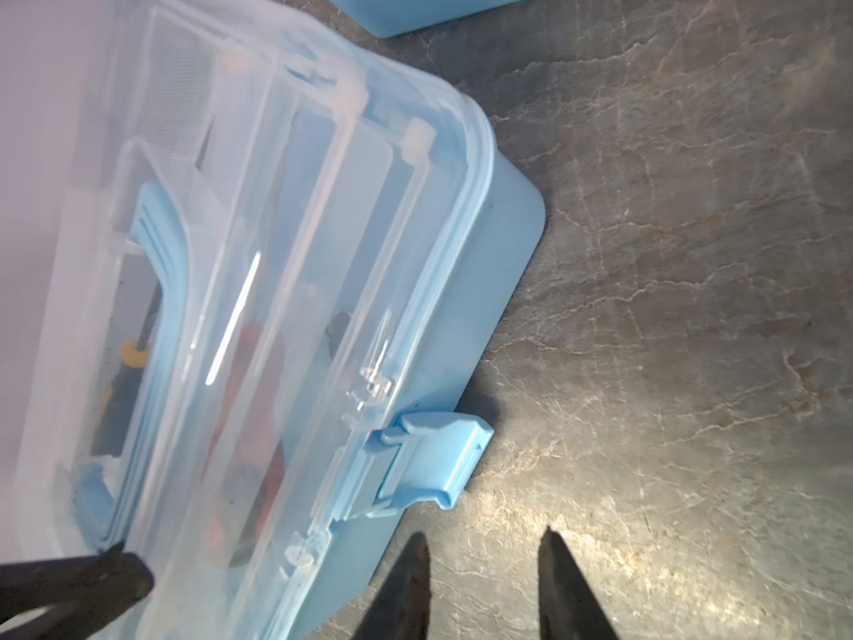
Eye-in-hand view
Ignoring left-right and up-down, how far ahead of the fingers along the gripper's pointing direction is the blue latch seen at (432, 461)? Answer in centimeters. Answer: 7.5 cm
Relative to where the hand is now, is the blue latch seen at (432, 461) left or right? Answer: Left
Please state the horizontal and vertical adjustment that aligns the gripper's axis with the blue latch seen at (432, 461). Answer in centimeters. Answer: 2.2 cm left and 4.1 cm down
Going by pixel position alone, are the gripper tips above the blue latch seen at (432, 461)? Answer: No
